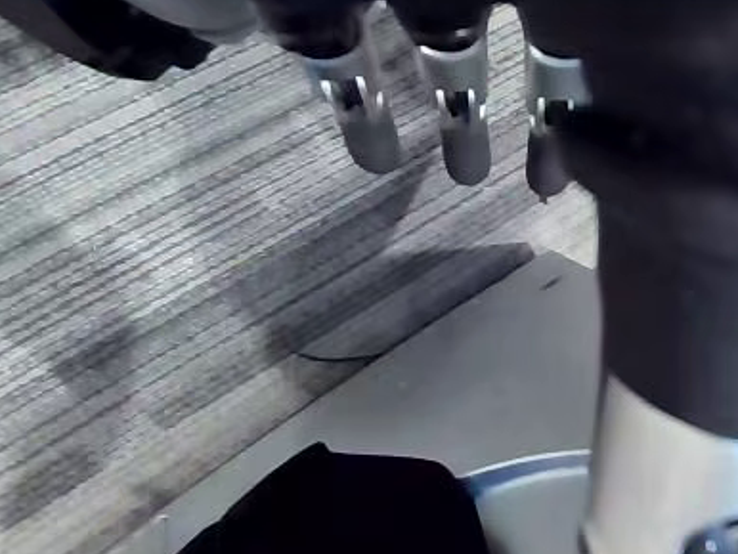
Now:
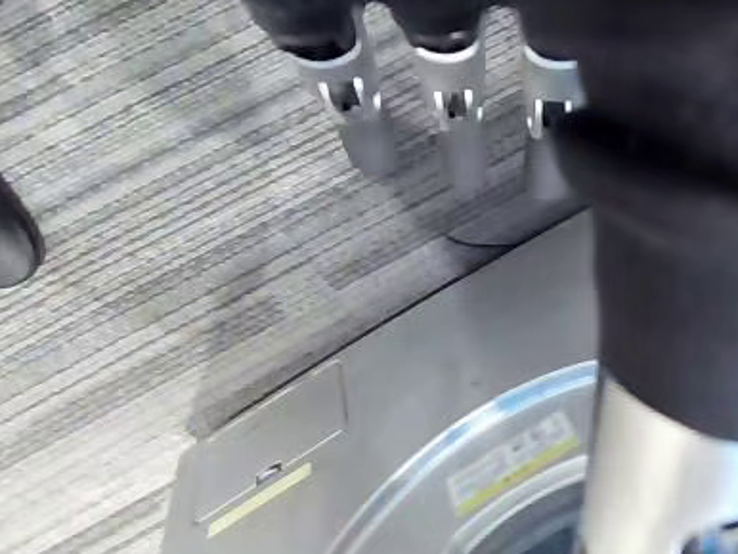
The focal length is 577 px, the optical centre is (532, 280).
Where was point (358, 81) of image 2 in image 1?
on the gripper
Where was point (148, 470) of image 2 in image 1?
out of view
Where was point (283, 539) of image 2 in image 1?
out of view
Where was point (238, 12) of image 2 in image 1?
[22, 128]
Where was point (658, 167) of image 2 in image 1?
on the gripper
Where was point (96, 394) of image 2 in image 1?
out of view
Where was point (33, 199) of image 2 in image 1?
out of view
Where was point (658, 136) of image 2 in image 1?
on the gripper
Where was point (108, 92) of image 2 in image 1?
out of view
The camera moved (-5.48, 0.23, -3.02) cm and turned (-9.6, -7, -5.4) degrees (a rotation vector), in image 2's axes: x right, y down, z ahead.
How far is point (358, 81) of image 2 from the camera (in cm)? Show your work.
In image 1: it moves with the camera, so can't triangulate
Estimated depth ≈ 13.6 cm
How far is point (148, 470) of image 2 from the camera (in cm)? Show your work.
In image 1: out of view, so can't triangulate
Estimated depth ≈ 55.6 cm
